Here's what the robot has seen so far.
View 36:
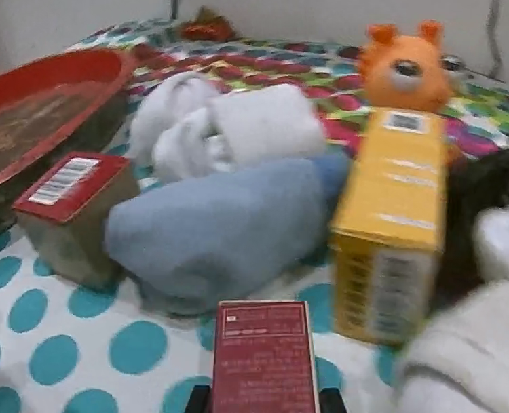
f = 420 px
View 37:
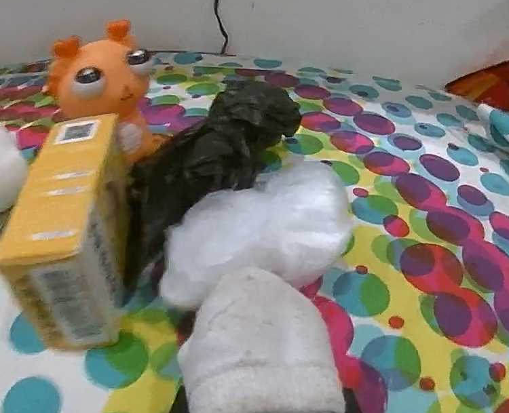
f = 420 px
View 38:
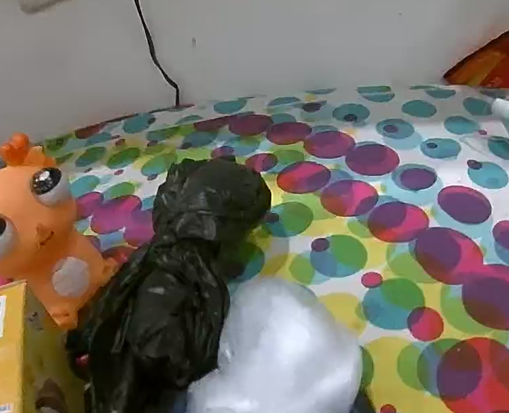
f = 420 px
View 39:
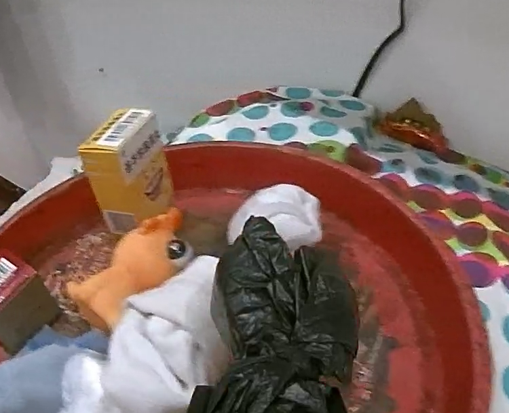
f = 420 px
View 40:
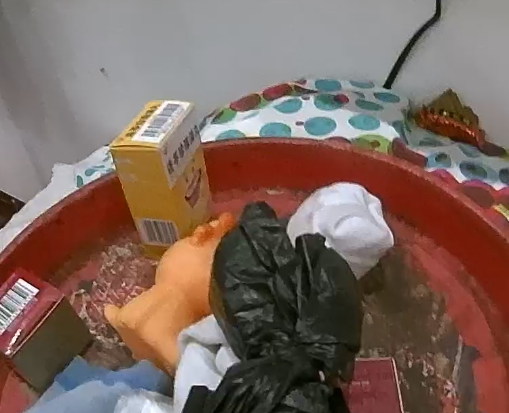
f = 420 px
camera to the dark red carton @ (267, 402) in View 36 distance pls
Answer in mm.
96 mm
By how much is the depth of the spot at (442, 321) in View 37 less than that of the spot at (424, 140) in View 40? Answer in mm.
186 mm
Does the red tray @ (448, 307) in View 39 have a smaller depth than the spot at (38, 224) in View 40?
yes
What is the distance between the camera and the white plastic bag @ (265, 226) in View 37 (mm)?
139 mm
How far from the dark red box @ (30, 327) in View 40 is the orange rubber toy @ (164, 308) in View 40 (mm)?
69 mm
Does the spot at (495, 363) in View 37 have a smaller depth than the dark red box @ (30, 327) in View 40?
yes
